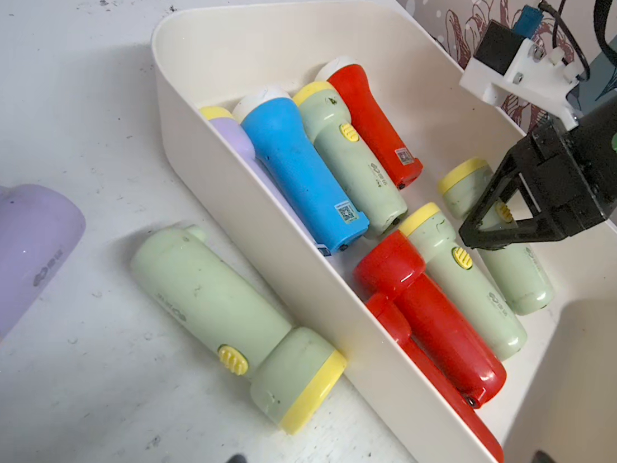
Of the spot at pixel (540, 321) and the loose green flashlight at (225, 327), which lies nearer to the camera? Answer: loose green flashlight at (225, 327)
Find the depth of the spot at pixel (240, 334). Report lengths in cm. Just the number. Answer: 20
Is the camera closer to the spot at pixel (155, 15) than to the spot at pixel (497, 362)? Return a boolean. Answer: False
Range to the spot at pixel (74, 223) in cm? Just the number. Answer: 22
If you measured straight from the spot at pixel (159, 346) to the loose green flashlight at (225, 327) with a ruler, what would you get in cm? Just the number. Answer: 4
Straight-line distance, the spot at pixel (74, 223) to the spot at pixel (540, 321) in cm? Just the number. Answer: 35
